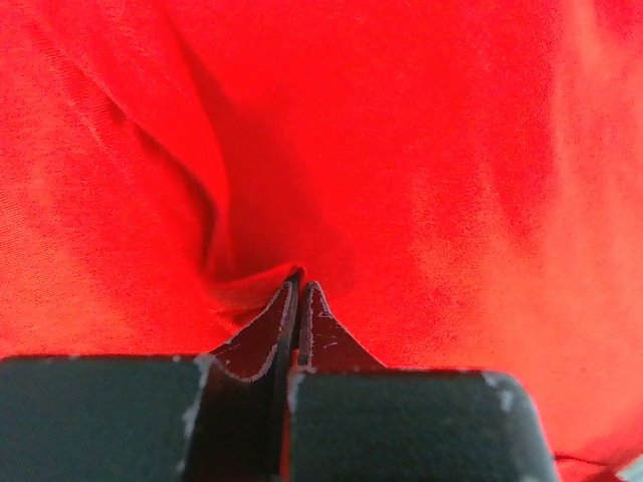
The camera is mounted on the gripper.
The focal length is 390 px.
1. Camera distance of pixel [126, 257]? In mm, please.
around 135 millimeters
2. Camera distance of pixel [495, 70]? In mm, please.
around 140 millimeters
3. Camera distance of pixel [354, 342]? In mm, please.
around 89 millimeters
4. Camera distance of pixel [167, 97]? In mm, please.
around 115 millimeters
5. Camera distance of pixel [580, 448]? In mm, please.
around 324 millimeters
6. Camera distance of pixel [258, 33]? In mm, please.
around 112 millimeters
